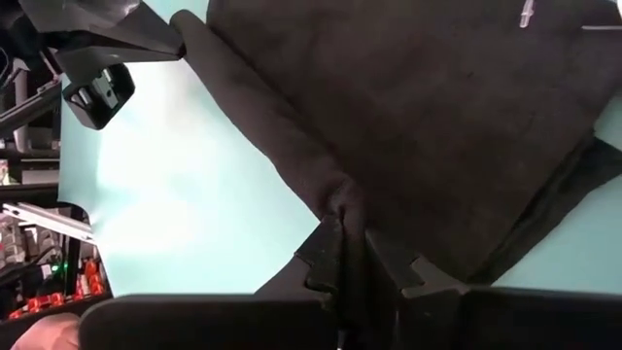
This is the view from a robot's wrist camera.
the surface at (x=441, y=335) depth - 0.042 metres
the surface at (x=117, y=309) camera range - 0.033 metres
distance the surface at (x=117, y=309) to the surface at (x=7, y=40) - 0.254 metres
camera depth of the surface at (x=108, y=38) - 0.196 metres
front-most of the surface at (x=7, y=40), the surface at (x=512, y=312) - the surface at (x=512, y=312)
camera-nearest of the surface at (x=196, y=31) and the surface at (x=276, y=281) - the surface at (x=276, y=281)
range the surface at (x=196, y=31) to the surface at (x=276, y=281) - 0.208 metres
